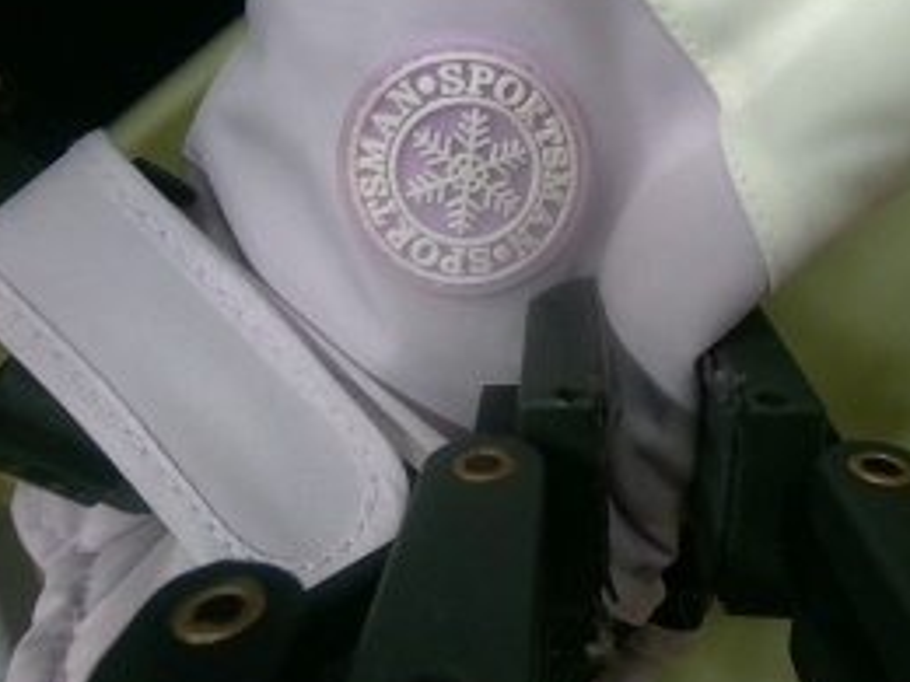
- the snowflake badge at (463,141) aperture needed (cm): 3
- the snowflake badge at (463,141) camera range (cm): 9
